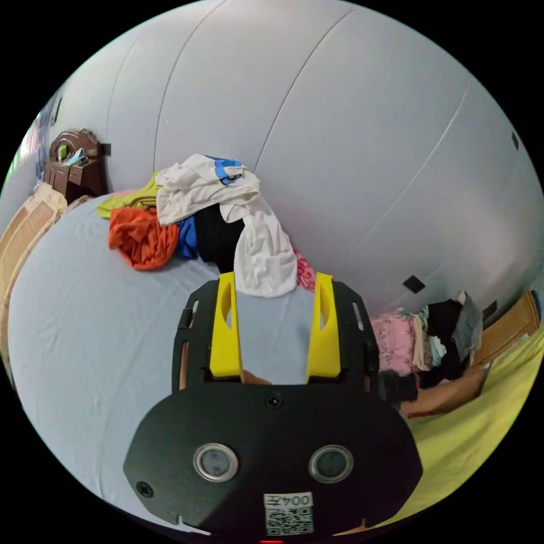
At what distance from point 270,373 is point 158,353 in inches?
8.92

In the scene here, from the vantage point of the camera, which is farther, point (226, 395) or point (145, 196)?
point (145, 196)

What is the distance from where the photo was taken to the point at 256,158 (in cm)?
60.7

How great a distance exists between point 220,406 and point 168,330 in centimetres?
30.4

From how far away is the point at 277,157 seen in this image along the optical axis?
1.927 ft

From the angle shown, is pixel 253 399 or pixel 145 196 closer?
pixel 253 399

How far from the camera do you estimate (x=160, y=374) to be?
21.5cm

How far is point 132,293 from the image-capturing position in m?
0.269

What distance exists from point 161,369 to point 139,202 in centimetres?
45.6

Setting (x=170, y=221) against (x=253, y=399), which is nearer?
(x=253, y=399)

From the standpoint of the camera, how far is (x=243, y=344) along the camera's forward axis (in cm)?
31.4

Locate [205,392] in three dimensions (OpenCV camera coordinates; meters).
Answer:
(-0.025, 0.042, 0.046)

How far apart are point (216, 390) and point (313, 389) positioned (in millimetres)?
36

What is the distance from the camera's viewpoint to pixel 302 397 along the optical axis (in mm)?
47

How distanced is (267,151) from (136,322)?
765mm

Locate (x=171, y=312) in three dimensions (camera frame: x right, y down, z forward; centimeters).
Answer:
(-21.8, 7.4, 29.1)

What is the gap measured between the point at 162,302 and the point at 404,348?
1.073 m

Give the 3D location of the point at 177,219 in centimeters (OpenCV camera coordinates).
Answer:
(-26.5, -15.6, 36.9)

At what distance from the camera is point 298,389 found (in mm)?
50

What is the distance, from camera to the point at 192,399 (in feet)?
0.143

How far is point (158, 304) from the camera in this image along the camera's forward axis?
0.286 m
